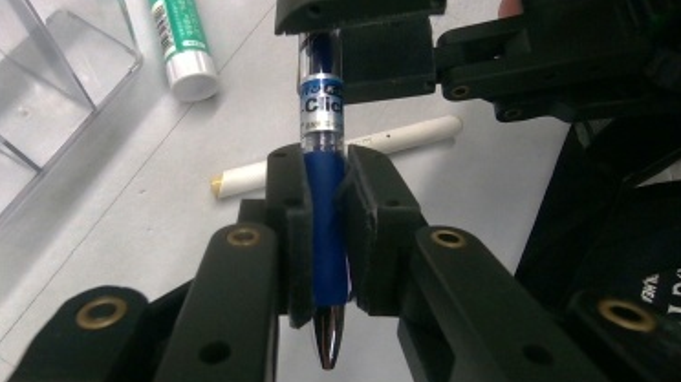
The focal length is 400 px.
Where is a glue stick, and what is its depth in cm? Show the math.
Position in the image: (193, 75)
Endpoints: (163, 52), (206, 41)
Size in the image = √((206 - 163)² + (52 - 41)²) = 44 px
True size ≈ 2.2 cm
Depth = focal length · true size / size in the image = 400 · 2.2 / 44 = 20.0 cm
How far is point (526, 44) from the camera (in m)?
0.14
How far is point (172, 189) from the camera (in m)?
0.20
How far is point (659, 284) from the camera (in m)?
0.23
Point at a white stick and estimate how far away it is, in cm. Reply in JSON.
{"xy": [244, 178], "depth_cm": 19.8}
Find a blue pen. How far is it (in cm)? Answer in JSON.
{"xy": [321, 128], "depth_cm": 11.7}
